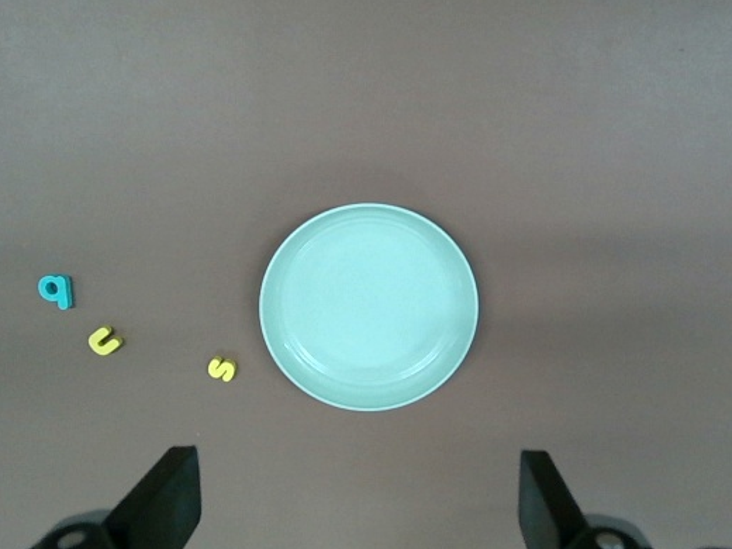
(1) What depth does the camera see point [149, 199] at? Round it. Write numbers in words.
Solution: twenty inches
(2) depth of the green plate near [370, 306]
Round it. Write numbers in words.
Solution: twenty inches
(3) Need the closer of point [368, 414] and point [130, 79] to the camera.
Solution: point [130, 79]
(4) Give the depth of point [411, 161] relative to the camera. Round it. Write numbers in words.
Solution: nineteen inches
(5) Give the depth of point [656, 162] relative to the camera. Round it. Write numbers in words.
Solution: nineteen inches
(6) how far away is point [487, 337] from the camera in this shot
Round it. Write numbers in words.
Solution: twenty-one inches
(7) How far off is the green plate near [370, 306] from point [656, 162]? Round it. Write numbers in words.
Solution: twelve inches
(8) At what distance from the camera does point [589, 262] appear? Round it. Write numbers in words.
Solution: twenty inches
